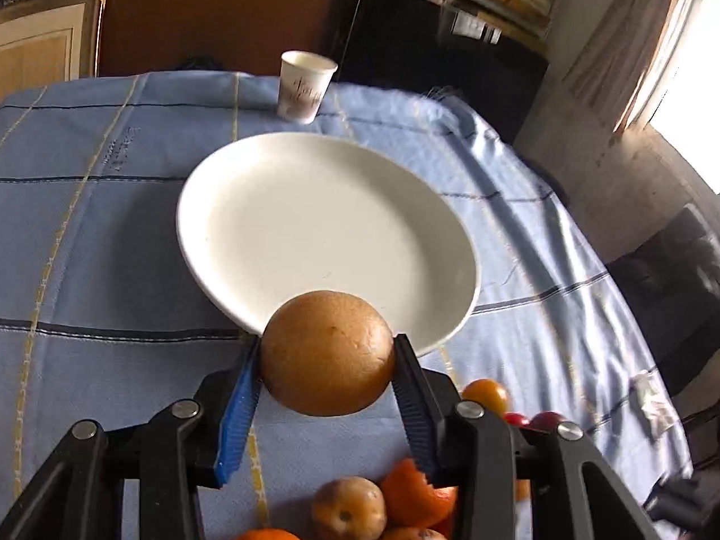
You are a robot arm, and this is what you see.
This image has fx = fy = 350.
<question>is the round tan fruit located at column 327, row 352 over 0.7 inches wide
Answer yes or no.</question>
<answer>yes</answer>
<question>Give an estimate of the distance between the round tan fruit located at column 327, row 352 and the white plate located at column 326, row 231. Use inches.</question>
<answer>~8.5 inches</answer>
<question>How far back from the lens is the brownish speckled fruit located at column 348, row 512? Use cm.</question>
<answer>~14.5 centimeters</answer>
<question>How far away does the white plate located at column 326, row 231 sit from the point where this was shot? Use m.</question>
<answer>~0.309 meters</answer>
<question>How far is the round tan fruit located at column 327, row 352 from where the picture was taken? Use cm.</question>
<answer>~10.0 centimeters</answer>
